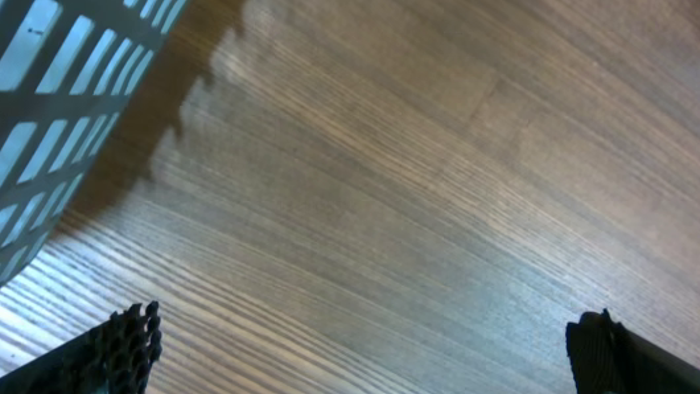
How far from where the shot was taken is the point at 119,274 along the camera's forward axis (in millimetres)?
283

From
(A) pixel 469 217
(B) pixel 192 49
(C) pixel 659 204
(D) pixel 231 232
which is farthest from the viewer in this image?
(C) pixel 659 204

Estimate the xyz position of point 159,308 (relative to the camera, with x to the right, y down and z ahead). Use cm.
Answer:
(-12.8, 7.5, 29.0)

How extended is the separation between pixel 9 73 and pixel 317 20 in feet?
0.647

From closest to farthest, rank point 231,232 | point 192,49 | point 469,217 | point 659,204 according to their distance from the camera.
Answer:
1. point 192,49
2. point 231,232
3. point 469,217
4. point 659,204

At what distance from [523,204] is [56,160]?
28.6cm

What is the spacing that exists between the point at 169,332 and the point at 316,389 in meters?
0.111

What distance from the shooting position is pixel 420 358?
32.4cm

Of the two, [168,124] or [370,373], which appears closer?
[168,124]

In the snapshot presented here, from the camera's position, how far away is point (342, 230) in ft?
0.980

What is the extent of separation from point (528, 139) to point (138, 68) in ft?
0.836

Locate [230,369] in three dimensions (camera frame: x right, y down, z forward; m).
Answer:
(-0.084, 0.121, 0.304)

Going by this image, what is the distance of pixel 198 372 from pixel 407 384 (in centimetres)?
15.2

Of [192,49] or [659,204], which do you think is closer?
[192,49]

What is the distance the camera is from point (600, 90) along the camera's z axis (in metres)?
0.309

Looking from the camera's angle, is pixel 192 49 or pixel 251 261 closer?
pixel 192 49

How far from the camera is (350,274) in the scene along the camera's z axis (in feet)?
1.000

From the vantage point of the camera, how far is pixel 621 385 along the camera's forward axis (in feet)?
0.255

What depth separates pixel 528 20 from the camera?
29.3 cm

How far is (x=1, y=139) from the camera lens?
0.405 feet

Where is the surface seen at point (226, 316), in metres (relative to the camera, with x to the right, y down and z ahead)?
(-0.085, 0.082, 0.297)

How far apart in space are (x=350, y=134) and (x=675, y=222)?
10.79 inches

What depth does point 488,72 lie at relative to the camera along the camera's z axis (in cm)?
29.5
